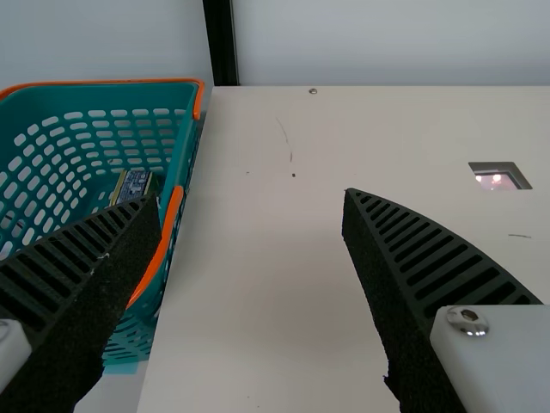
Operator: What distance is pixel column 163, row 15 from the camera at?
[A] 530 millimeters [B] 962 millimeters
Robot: A
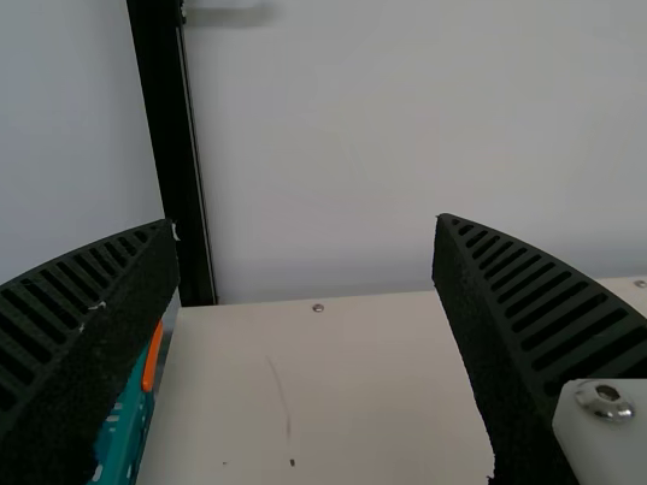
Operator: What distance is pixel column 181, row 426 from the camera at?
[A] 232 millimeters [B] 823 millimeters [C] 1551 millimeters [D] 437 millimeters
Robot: D
